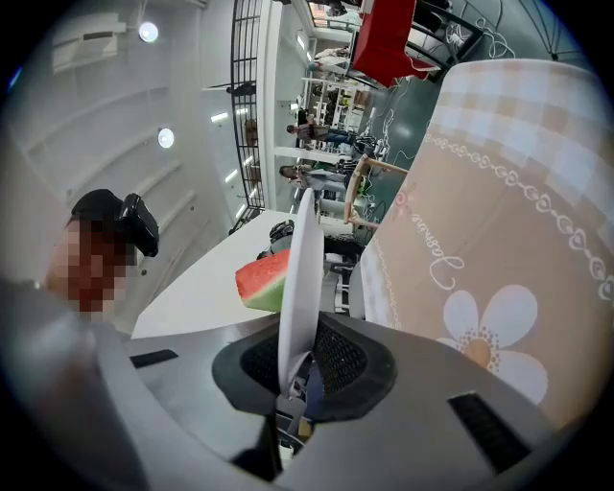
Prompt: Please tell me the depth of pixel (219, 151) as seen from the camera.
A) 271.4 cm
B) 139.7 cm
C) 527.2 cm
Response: C) 527.2 cm

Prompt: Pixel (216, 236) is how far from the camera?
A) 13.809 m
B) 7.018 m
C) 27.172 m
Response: B) 7.018 m

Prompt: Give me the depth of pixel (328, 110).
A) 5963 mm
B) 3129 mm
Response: B) 3129 mm

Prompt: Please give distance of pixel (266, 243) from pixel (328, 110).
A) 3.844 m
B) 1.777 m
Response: A) 3.844 m

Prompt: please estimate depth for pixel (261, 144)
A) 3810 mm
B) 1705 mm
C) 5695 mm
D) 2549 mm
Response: A) 3810 mm

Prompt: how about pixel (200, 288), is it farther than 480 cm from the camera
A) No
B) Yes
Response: A) No

